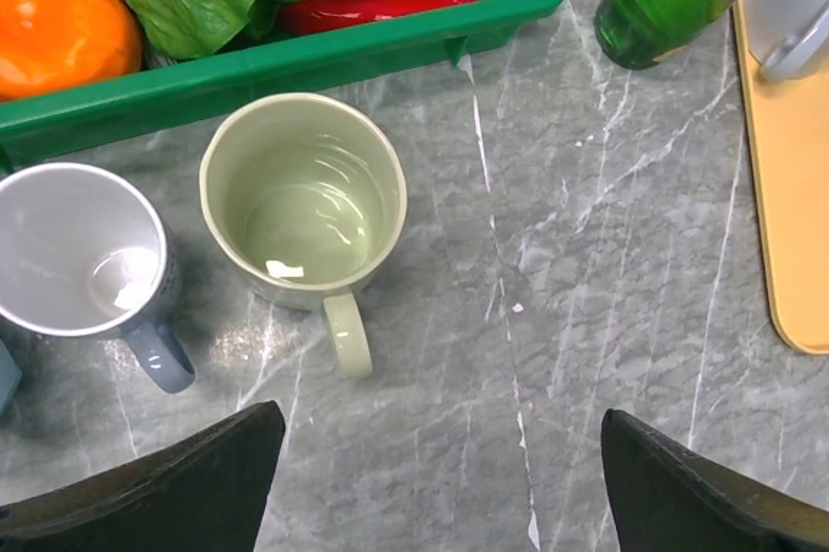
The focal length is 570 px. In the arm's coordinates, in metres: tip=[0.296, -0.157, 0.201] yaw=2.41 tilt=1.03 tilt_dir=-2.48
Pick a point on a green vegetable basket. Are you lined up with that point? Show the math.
Green vegetable basket: at (165, 97)
Spot straight below the gripper: (360, 420)
Error right in the image ~ -0.103 m
Error up in the image ~ 0.147 m
Image right, in the arm's axes = (cos(yaw), sin(yaw)) = (cos(2.41), sin(2.41)) = (-0.744, 0.668)
Image up, in the arm's axes = (-sin(yaw), cos(yaw)) = (-0.668, -0.744)
Move = error right * image right + error up * image up = -0.103 * (-0.744, 0.668) + 0.147 * (-0.668, -0.744) = (-0.022, -0.178) m
Target = tip + move = (0.296, -0.157) + (-0.022, -0.178) = (0.274, -0.335) m
Length of the move = sqrt((-0.022)**2 + (-0.178)**2) = 0.179 m
Lined up (within 0.02 m)? 0.179 >= 0.02, so no
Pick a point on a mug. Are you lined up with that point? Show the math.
Mug: at (89, 264)
Spot straight below the gripper: (360, 420)
Error right in the image ~ -0.145 m
Error up in the image ~ 0.079 m
Image right, in the arm's axes = (cos(yaw), sin(yaw)) = (cos(2.41), sin(2.41)) = (-0.744, 0.668)
Image up, in the arm's axes = (-sin(yaw), cos(yaw)) = (-0.668, -0.744)
Move = error right * image right + error up * image up = -0.145 * (-0.744, 0.668) + 0.079 * (-0.668, -0.744) = (0.055, -0.156) m
Target = tip + move = (0.296, -0.157) + (0.055, -0.156) = (0.351, -0.313) m
Length of the move = sqrt(0.055**2 + (-0.156)**2) = 0.165 m
Lined up (within 0.02 m)? 0.165 >= 0.02, so no
